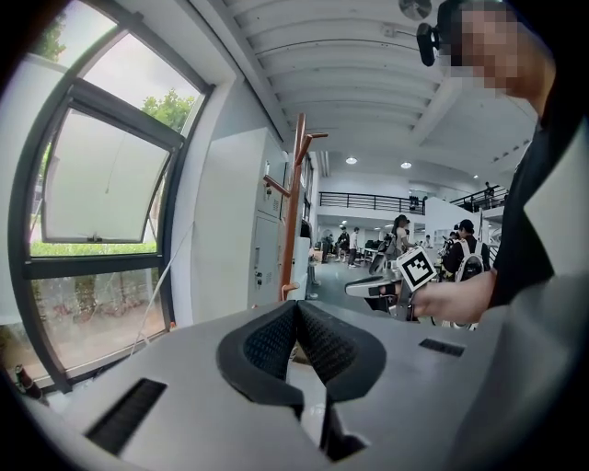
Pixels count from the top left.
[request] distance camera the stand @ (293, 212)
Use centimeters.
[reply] Depth: 40.4 centimeters.
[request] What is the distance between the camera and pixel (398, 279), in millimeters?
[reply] About 231 millimeters from the camera.
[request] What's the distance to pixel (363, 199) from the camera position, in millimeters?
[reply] About 4946 millimeters from the camera.
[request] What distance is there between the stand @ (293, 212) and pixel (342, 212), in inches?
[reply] Around 202.4 inches, point to point.
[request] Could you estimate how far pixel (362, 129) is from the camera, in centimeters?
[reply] 162.3 centimeters, roughly.
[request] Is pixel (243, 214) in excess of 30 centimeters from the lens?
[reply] Yes.
